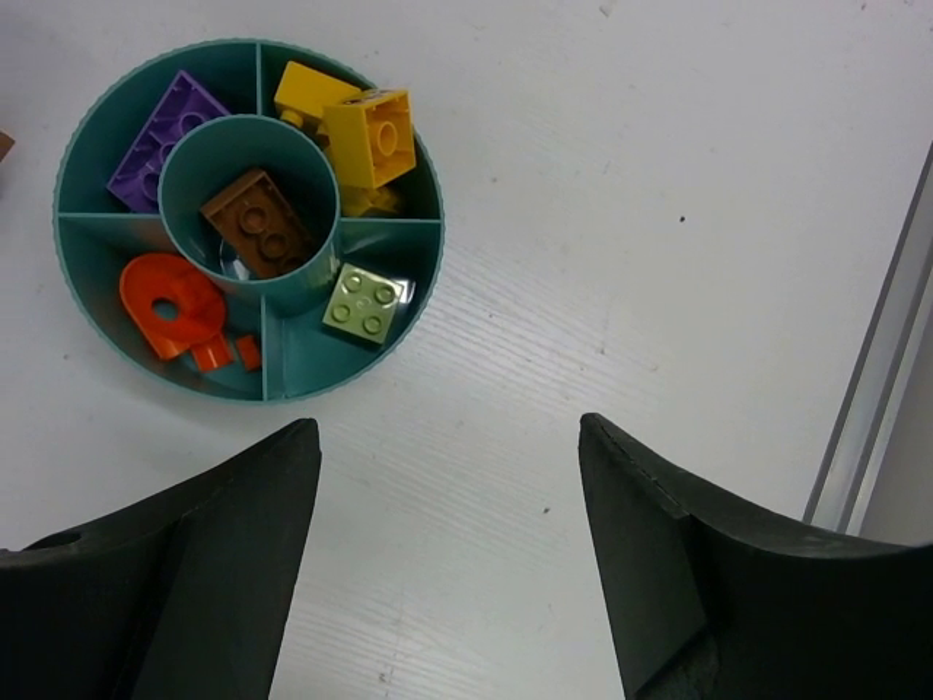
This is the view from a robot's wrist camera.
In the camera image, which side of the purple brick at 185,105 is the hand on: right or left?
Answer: right
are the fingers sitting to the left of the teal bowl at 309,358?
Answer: no
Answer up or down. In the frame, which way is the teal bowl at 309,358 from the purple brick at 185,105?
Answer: down
